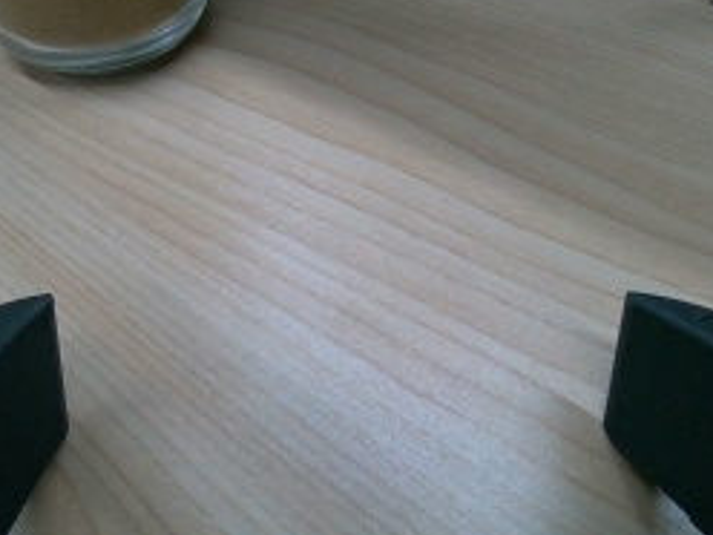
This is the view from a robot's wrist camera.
[request] Of point <10, 407> and point <352, 179>, which sits deeper in the scene?
[reply] I think point <352, 179>.
[request] Find the distance between point <541, 499> and the camera. Roughly is fine.
[reply] The camera is 13 cm from point <541, 499>.
[request] How far from the camera would you say the white-lidded jar at <84, 1> is? Roughly is fine.
[reply] Close to 18 cm.
